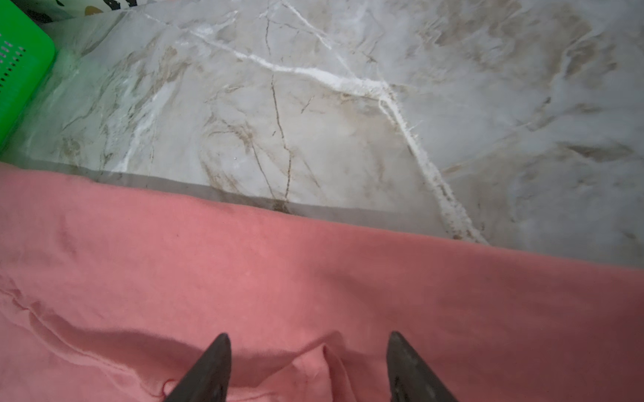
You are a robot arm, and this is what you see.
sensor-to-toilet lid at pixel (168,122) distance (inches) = toilet lid not found
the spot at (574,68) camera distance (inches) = 5.4
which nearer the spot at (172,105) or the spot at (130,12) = spot at (172,105)
